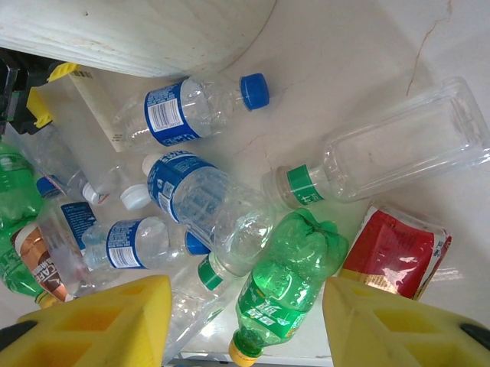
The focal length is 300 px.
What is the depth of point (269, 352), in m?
0.316
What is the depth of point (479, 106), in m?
0.222
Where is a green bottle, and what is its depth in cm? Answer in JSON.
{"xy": [307, 251], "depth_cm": 23.9}
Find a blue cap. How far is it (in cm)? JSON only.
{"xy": [254, 88], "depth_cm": 26.1}
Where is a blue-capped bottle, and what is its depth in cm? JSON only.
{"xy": [193, 108], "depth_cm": 27.1}
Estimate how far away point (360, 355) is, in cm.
6.7
